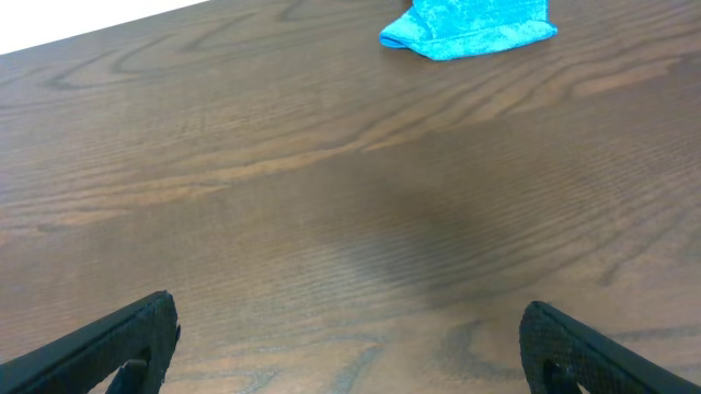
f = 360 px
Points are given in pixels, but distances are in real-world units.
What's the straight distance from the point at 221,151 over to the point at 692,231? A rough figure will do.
433 millimetres

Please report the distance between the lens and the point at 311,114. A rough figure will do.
395 millimetres

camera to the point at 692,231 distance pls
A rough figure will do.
282 millimetres

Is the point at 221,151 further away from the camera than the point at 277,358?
Yep

